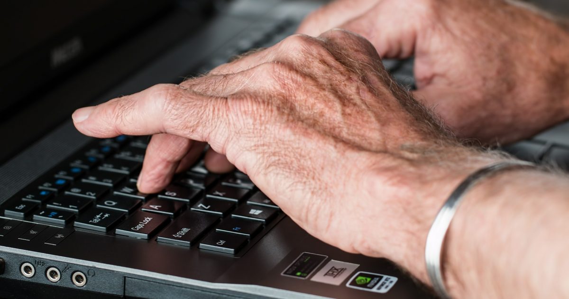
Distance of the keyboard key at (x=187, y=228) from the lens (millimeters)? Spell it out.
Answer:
Four hundred sixty-eight millimetres.
